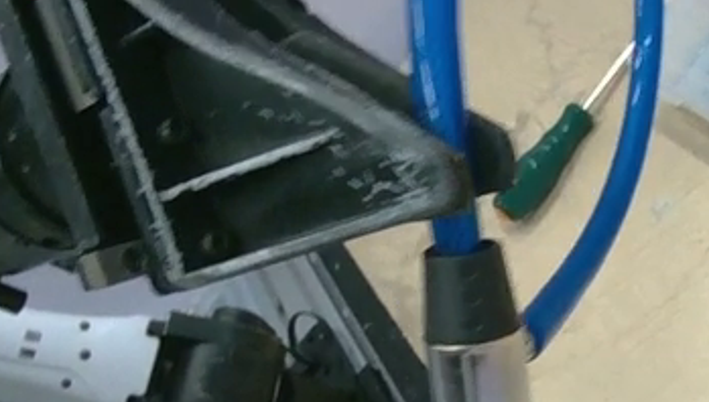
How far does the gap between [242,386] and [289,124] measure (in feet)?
1.097

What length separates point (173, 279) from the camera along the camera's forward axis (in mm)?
233

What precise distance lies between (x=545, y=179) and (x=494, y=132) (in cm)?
36.6

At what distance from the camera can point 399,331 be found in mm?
628

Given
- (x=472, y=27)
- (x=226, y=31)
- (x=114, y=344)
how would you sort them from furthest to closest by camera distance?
(x=472, y=27) > (x=114, y=344) > (x=226, y=31)

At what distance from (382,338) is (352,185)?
0.440m

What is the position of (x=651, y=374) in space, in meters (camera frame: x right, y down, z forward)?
(0.158, 0.092, 0.449)

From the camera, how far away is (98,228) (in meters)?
0.237

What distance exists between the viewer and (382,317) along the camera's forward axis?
25.53 inches

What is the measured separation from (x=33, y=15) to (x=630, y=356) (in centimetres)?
34.3

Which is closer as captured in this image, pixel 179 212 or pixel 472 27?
pixel 179 212

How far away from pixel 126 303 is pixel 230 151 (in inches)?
26.08

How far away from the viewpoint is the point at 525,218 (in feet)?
1.893

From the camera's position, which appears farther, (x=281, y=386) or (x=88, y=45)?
(x=281, y=386)

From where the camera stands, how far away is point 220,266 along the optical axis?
0.743 feet

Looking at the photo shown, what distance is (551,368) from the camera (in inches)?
19.81

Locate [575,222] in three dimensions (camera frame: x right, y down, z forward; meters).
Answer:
(0.138, 0.013, 0.540)

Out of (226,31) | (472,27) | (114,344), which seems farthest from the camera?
(472,27)

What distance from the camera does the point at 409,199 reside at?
0.657 feet

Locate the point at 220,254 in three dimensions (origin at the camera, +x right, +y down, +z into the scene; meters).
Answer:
(-0.033, 0.014, 0.236)

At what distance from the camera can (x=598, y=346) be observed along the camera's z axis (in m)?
0.483

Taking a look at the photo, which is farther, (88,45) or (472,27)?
(472,27)

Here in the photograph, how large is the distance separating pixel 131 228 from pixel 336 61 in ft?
0.227
